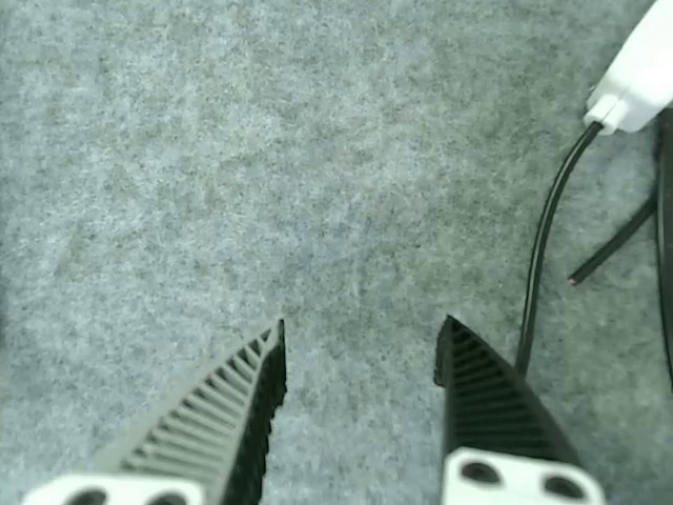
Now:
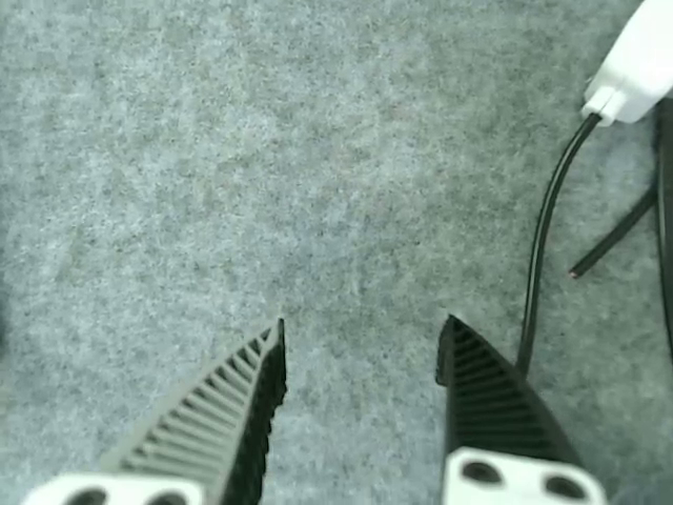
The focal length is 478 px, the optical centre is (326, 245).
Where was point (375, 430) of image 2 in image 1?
[372, 432]
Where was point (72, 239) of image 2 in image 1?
[71, 234]
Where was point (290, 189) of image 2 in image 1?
[292, 190]
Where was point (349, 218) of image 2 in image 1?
[350, 219]
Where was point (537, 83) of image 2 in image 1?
[541, 90]
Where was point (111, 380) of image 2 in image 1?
[108, 376]
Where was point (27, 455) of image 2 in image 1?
[21, 449]
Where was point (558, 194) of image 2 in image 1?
[559, 201]
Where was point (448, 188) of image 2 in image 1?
[450, 192]
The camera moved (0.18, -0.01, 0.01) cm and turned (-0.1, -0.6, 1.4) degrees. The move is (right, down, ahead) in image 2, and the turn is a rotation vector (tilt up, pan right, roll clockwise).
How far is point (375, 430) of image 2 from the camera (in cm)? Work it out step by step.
In image 1: (372, 432)
Lens distortion: small
With the camera's turn undone = (372, 432) rotated by (0.1, 0.6, -1.4) degrees = (382, 430)
Shift in x = 382 - 375 = 7 px, too small to triangulate
Estimated depth ≈ 14.3 cm
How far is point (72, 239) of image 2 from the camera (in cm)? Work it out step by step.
In image 1: (71, 234)
Lens distortion: small
With the camera's turn undone = (71, 234) rotated by (0.1, 0.6, -1.4) degrees = (77, 239)
Shift in x = 77 - 72 = 5 px, too small to triangulate
Estimated depth ≈ 15.2 cm
